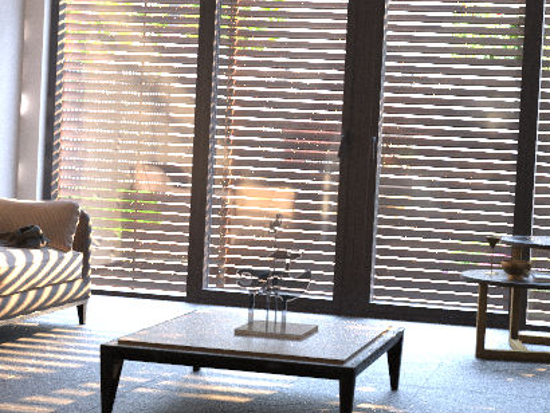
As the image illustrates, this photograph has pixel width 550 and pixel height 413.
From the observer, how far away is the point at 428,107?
7.85 metres

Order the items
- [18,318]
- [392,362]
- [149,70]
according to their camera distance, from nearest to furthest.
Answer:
[392,362] < [18,318] < [149,70]

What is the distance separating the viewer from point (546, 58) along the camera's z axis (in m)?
7.62

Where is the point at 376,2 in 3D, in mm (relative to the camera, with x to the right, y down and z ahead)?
(673, -1361, 7846)

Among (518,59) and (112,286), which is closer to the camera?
(518,59)

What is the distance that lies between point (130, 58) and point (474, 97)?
2.44 meters

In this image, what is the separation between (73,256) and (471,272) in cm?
229

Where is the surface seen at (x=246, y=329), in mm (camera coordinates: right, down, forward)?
(-121, 527, 5140)

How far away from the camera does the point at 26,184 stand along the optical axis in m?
8.49

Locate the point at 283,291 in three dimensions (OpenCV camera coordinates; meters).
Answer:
(0.04, 0.37, 5.20)

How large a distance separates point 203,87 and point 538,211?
2.43 metres

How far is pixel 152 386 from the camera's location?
547cm

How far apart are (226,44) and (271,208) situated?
46.2 inches

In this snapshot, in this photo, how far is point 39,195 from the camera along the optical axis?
8521 millimetres

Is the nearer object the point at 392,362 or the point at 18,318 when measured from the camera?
the point at 392,362

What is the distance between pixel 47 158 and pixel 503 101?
10.6 ft

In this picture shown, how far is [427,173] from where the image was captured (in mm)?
7870

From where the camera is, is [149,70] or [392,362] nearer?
[392,362]

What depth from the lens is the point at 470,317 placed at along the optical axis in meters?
7.75

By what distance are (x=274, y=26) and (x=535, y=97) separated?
1854 mm

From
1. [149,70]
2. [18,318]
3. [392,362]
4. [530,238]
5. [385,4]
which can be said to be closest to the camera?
[392,362]

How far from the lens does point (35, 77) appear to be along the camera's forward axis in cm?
844

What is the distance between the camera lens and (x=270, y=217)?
8.19 m
